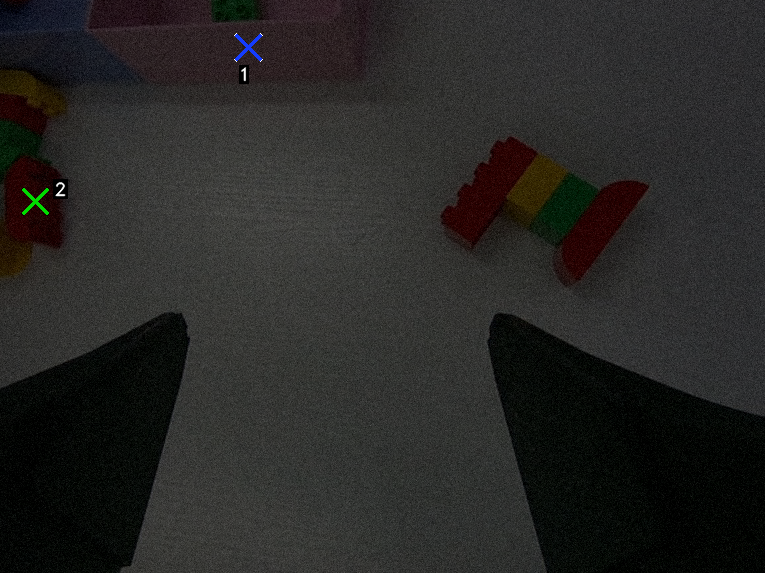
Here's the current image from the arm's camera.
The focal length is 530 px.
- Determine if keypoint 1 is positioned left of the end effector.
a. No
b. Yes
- b
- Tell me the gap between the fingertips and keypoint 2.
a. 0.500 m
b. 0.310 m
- b
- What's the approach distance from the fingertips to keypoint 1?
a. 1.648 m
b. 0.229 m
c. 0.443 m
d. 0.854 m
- b
